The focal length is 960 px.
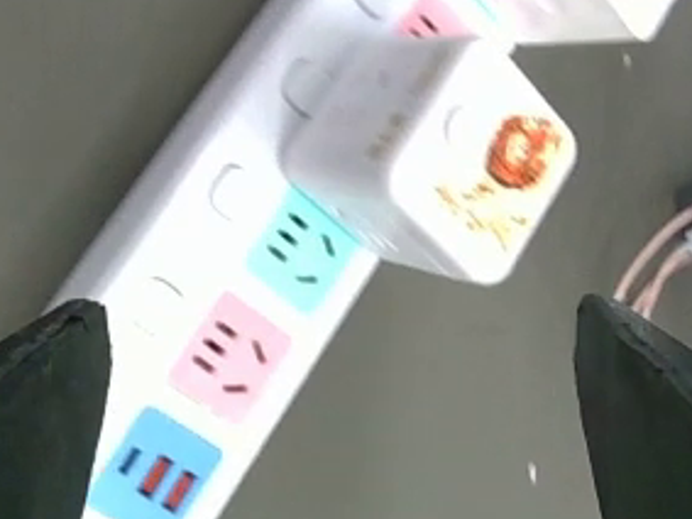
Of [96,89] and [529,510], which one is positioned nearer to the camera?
[96,89]

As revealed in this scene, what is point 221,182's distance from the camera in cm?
29.3

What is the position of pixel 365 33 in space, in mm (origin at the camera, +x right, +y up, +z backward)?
(6, 75, -313)

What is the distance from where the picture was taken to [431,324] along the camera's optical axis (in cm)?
38.3

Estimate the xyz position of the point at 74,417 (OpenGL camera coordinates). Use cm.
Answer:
(-3.7, -2.1, -13.2)

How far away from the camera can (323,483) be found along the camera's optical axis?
0.365m

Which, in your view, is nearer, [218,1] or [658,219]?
[218,1]

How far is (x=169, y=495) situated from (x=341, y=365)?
0.292 feet

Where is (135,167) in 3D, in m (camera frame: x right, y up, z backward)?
(-0.068, 0.030, -0.308)

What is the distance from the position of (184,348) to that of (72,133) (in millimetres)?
76

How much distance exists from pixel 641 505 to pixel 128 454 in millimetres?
201

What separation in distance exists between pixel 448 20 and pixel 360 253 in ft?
0.287

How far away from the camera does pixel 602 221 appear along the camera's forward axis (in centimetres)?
42.8

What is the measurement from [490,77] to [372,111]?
0.035 m

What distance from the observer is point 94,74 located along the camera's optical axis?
296 mm

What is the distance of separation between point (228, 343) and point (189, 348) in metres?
0.013

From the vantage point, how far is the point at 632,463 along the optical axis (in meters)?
0.120

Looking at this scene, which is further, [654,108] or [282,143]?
[654,108]

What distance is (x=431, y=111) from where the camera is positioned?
0.258 metres

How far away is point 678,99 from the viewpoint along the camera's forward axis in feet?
1.459

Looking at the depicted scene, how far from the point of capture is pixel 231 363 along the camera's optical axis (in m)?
0.303
